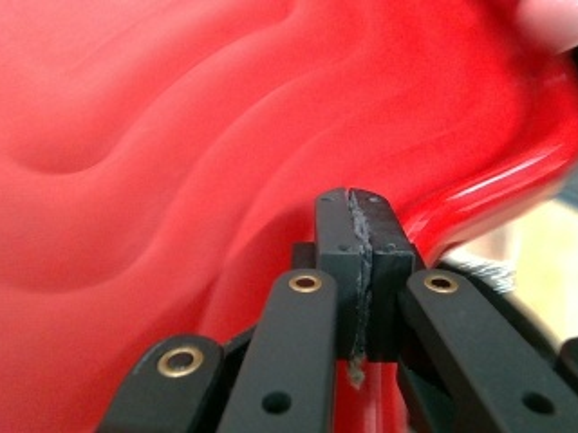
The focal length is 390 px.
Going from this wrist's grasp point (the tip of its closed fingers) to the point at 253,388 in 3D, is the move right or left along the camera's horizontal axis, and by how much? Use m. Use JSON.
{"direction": "left", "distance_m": 0.020}

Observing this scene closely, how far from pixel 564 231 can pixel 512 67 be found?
403mm

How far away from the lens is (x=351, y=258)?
0.08 m

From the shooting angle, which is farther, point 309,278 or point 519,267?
point 519,267

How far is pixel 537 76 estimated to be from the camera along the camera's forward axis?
0.16 m

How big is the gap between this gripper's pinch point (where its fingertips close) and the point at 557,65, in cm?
12.9

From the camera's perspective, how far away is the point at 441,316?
6.3 cm

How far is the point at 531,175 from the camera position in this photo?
13.3cm

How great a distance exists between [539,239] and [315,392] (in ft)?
1.71

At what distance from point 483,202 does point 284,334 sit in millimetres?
101

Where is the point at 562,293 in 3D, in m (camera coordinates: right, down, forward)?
(0.314, 0.088, 0.431)

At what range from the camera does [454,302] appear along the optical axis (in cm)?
6.7

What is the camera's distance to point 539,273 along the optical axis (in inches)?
17.53

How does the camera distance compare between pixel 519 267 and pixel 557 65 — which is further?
pixel 519 267

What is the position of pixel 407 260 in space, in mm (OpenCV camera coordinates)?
(25, 9, 80)

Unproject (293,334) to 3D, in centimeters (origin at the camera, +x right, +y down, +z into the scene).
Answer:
(0.1, 1.9, 6.2)

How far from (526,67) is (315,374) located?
17.5 centimetres

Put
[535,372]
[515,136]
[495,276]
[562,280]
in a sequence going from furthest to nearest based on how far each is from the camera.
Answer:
[562,280] > [495,276] > [515,136] > [535,372]

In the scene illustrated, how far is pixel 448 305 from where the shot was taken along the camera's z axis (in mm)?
66

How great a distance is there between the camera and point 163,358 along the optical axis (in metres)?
0.06

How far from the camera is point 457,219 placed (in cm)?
13.3

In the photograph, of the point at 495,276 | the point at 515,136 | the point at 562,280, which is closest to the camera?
the point at 515,136

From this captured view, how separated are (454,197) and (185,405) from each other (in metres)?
0.11

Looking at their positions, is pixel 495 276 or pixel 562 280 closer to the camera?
pixel 495 276

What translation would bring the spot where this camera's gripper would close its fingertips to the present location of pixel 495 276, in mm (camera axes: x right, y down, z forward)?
(201, 61, 288)

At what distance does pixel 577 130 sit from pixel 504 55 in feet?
0.17

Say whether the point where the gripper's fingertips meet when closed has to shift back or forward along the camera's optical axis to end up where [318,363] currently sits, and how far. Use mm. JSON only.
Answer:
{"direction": "back", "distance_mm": 55}
